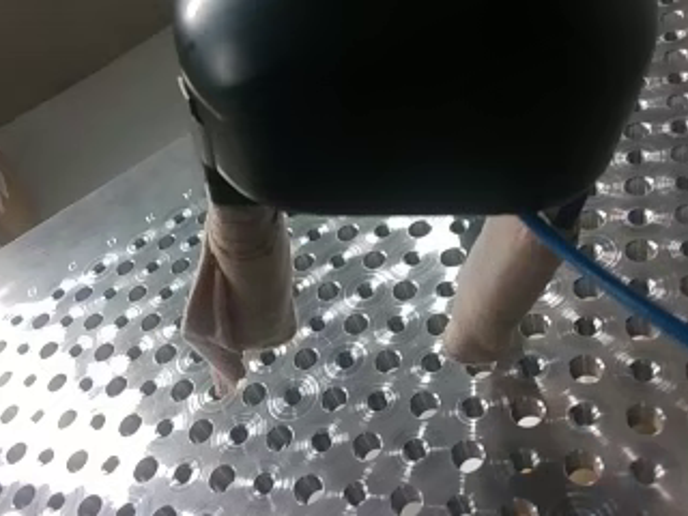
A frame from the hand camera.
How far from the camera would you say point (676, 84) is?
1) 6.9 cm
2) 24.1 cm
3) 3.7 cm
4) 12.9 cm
2) 24.1 cm
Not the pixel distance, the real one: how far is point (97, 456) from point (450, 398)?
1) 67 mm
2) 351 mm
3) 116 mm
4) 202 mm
3) 116 mm
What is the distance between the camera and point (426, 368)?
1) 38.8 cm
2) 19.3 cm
2) 19.3 cm
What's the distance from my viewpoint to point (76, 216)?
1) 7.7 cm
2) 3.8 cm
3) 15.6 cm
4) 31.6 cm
4) 31.6 cm
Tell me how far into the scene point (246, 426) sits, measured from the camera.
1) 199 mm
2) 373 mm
1) 199 mm
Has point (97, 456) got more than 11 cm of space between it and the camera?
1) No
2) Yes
2) Yes
